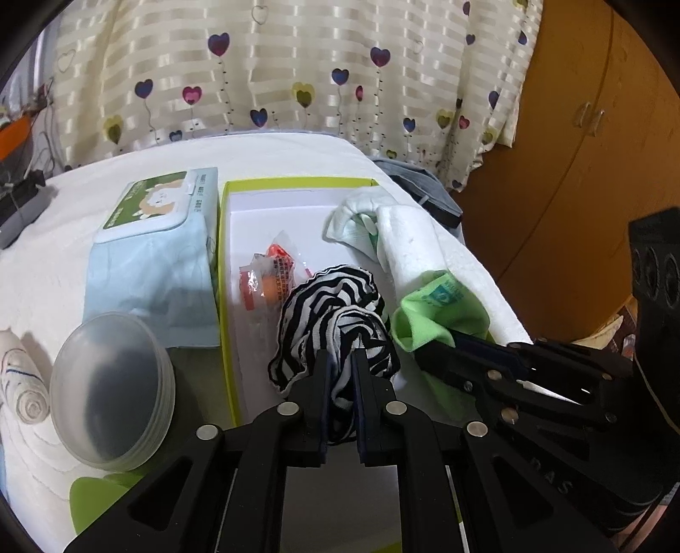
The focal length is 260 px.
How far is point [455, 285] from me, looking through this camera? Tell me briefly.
From where the picture was taken, point [455, 285] is about 12.5cm away.
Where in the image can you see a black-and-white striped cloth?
[332, 306]
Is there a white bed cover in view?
Yes.
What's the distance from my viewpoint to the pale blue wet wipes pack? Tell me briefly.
Measured from the camera, the pale blue wet wipes pack is 10.9cm away.
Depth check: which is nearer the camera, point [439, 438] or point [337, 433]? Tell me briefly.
Of point [439, 438] and point [337, 433], nearest the camera position is point [439, 438].
